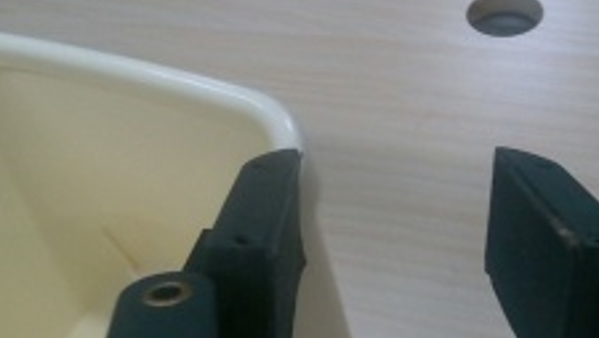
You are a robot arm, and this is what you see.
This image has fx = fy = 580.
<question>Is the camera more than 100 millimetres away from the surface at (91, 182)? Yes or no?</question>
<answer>Yes</answer>
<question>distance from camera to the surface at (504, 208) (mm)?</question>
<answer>Its depth is about 93 millimetres.</answer>
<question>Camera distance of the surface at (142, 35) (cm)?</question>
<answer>Around 45.4 centimetres.</answer>
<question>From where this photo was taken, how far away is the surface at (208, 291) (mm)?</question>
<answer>About 70 millimetres.</answer>
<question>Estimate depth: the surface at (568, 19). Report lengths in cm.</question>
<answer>I'd estimate 35.8 centimetres.</answer>
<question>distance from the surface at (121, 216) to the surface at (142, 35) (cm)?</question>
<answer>About 24.9 centimetres, straight-line.</answer>
